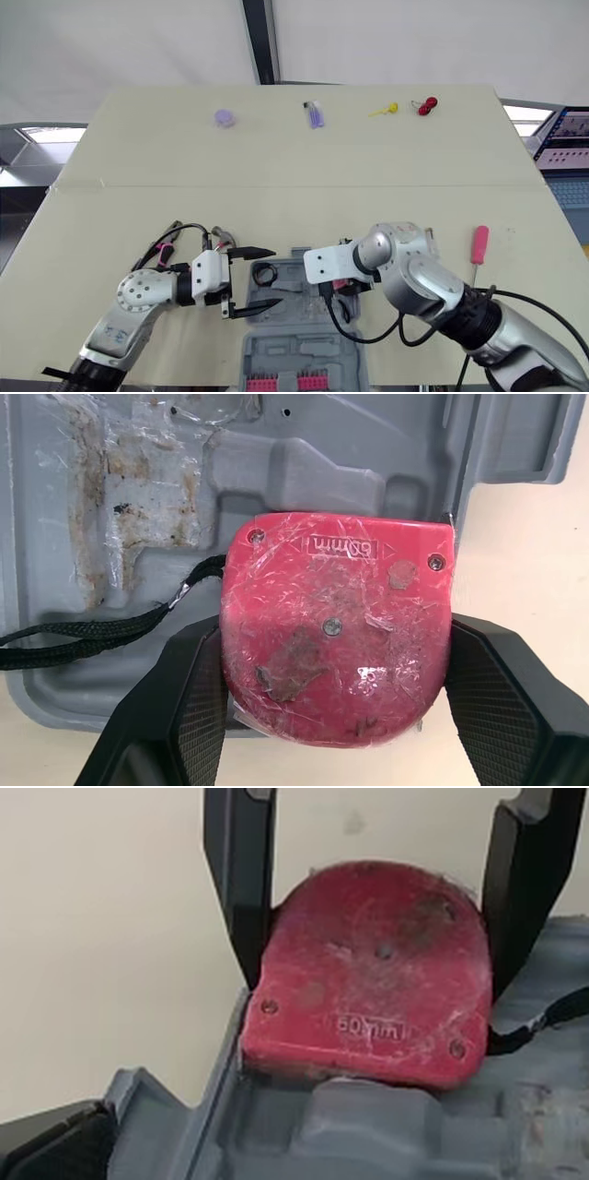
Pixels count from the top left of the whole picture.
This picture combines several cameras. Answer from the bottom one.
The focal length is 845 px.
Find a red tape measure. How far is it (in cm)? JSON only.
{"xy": [369, 987], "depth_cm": 20.4}
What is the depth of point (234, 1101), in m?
0.21
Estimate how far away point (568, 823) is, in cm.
19.2
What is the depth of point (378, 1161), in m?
0.20
